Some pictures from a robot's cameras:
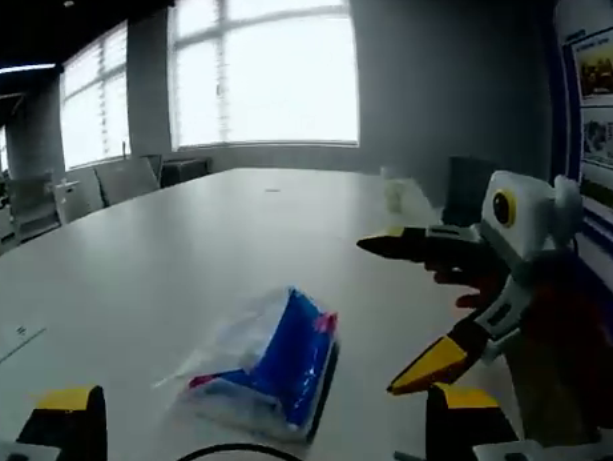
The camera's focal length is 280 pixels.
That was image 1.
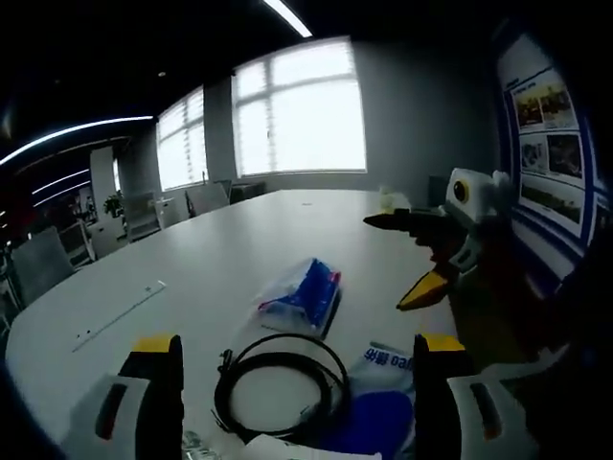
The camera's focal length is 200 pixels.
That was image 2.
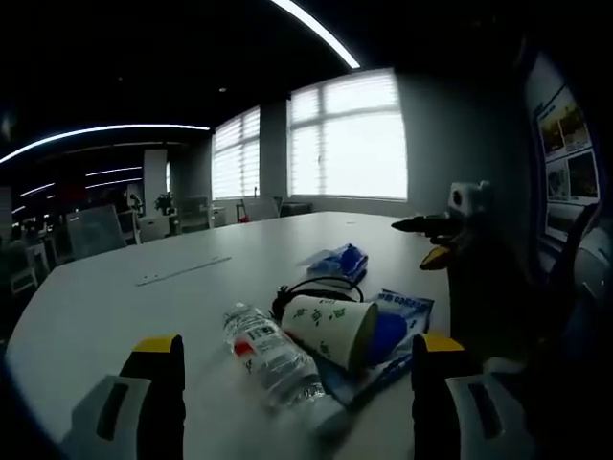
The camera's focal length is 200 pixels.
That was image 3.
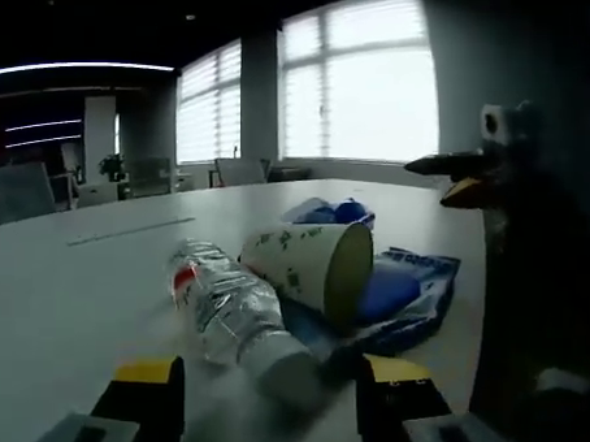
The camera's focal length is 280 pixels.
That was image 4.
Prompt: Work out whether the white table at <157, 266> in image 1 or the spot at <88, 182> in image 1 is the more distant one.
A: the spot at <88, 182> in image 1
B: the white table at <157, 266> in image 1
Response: A

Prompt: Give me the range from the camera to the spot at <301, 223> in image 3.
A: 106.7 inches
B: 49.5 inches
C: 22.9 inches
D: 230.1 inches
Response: B

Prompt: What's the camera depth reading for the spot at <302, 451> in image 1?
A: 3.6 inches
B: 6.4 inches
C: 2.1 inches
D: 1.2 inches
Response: B

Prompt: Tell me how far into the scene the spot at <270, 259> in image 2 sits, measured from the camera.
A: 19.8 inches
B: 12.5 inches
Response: A

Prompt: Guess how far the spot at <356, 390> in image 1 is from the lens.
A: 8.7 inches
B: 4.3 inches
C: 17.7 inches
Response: A

